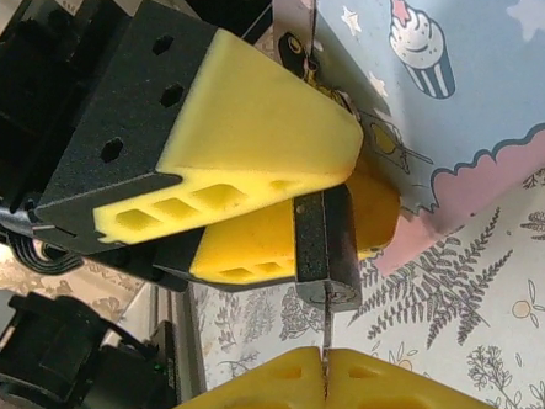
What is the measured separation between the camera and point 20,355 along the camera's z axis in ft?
1.304

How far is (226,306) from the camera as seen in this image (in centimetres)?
45.6

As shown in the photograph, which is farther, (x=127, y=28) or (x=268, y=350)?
(x=268, y=350)

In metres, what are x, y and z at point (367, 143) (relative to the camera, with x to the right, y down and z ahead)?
(0.024, -0.015, 0.117)

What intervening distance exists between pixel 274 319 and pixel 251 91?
288mm

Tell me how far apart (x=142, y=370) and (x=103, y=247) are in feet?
1.200

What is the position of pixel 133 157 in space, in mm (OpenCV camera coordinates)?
(-29, -10, 102)

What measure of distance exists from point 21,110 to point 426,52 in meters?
0.101

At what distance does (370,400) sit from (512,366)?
5.67 inches

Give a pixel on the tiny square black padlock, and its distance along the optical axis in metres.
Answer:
[322, 248], 0.101 metres

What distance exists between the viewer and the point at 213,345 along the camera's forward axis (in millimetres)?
437

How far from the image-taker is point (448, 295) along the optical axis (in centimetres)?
23.3

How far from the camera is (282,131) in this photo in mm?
100

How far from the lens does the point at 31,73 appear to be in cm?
12.8

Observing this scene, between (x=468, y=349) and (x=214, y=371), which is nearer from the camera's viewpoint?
(x=468, y=349)

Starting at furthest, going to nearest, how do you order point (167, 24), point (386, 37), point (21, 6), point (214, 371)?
point (214, 371) → point (21, 6) → point (167, 24) → point (386, 37)

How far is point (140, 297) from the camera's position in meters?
0.740

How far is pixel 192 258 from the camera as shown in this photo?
5.82 inches

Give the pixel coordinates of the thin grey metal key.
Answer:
(327,328)
